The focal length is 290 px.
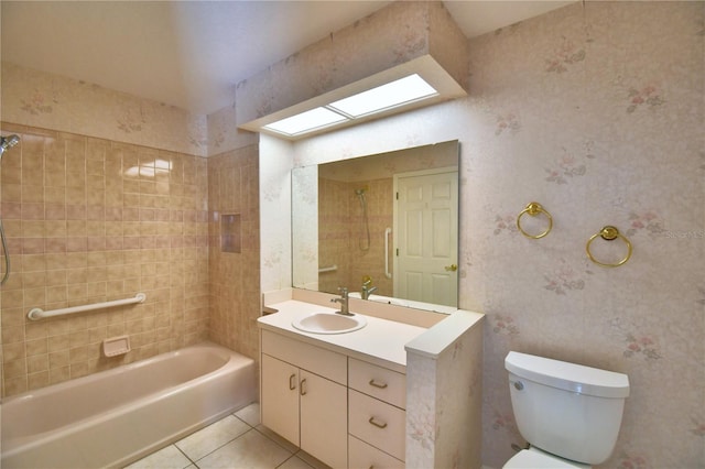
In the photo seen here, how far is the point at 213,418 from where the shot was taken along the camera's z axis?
206 cm

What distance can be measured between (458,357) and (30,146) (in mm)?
2755

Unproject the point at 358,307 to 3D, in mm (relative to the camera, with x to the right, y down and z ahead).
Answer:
(41, 500, 1985)

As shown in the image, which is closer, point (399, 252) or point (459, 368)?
point (459, 368)

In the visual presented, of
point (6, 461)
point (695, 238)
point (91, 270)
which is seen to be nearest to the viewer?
point (695, 238)

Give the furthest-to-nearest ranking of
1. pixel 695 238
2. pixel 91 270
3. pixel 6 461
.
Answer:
pixel 91 270 > pixel 6 461 > pixel 695 238

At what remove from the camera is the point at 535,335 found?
142 centimetres

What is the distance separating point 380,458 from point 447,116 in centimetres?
177

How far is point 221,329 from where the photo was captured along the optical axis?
8.52 feet

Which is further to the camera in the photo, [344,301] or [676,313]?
[344,301]

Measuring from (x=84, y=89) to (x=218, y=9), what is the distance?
1.41 meters

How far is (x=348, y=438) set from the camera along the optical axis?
1.42 metres

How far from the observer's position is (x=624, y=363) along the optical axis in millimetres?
1241

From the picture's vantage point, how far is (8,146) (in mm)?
1589

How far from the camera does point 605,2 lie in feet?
4.09

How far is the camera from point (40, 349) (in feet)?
6.13

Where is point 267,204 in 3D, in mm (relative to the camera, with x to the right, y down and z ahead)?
(-663, -235, 2258)

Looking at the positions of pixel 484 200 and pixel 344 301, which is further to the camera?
pixel 344 301

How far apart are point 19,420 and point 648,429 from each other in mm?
3255

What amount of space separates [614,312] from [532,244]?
0.41 meters

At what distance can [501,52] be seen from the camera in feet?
4.88

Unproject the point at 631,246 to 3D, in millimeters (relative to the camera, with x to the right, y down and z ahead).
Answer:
(1168, 48, 1217)

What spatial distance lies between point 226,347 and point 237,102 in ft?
6.62
